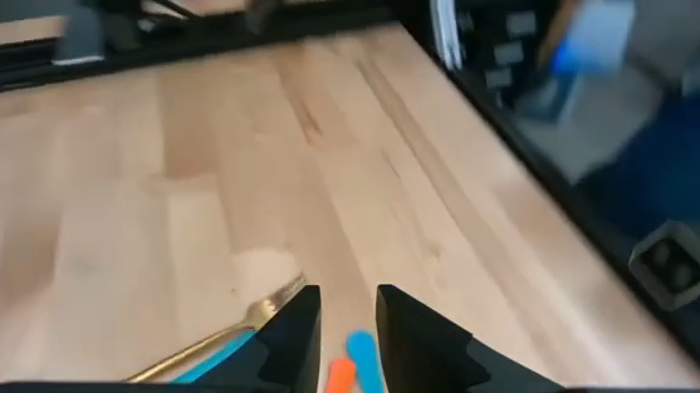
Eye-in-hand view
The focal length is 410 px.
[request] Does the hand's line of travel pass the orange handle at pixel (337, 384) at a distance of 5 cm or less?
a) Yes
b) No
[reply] b
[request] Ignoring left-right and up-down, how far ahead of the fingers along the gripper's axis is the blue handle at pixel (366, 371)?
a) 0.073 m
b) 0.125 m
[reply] b
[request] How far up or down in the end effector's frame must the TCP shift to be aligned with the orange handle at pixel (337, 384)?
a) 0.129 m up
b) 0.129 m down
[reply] b
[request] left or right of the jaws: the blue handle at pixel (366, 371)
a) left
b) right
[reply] b
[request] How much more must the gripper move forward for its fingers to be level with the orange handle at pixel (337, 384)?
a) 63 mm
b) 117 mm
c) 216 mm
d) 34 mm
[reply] b
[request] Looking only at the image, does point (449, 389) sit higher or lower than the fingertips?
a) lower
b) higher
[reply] a
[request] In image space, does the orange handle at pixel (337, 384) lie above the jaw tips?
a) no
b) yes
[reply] a
